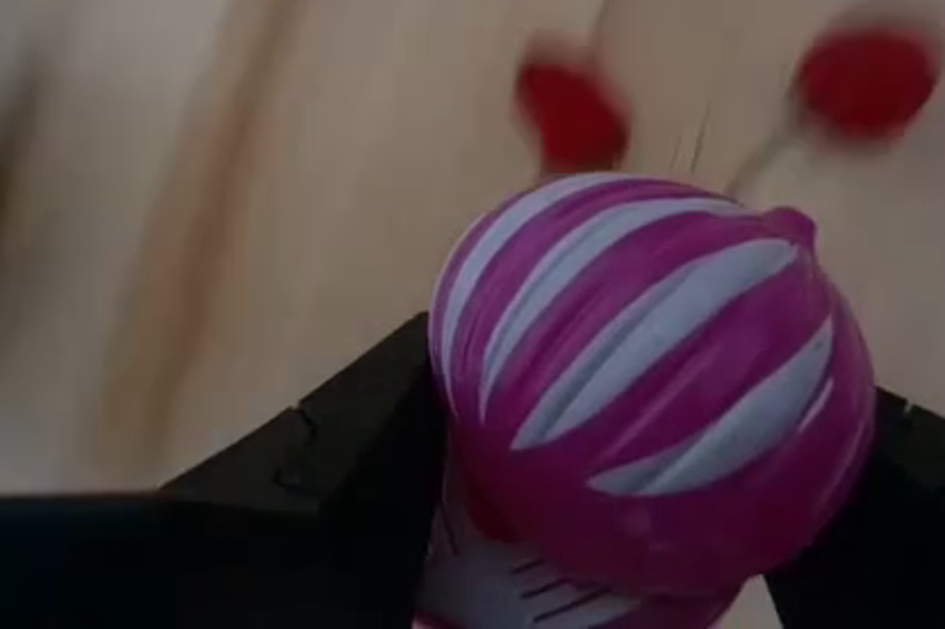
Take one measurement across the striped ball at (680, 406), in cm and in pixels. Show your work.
Physical size ~ 4.1 cm
Edges: (443, 395), (873, 415)
Apparent size = sqrt((873 - 443)**2 + (415 - 395)**2) = 430 px
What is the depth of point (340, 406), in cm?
7.5
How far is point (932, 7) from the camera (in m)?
0.155
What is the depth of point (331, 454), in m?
0.065
